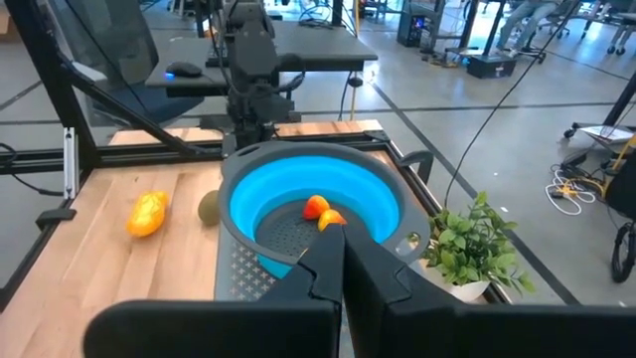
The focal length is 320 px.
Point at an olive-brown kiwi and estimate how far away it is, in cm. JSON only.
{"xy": [209, 205], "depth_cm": 60.7}
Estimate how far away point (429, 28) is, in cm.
484.0
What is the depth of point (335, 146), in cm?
42.3
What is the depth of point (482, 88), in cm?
381.9
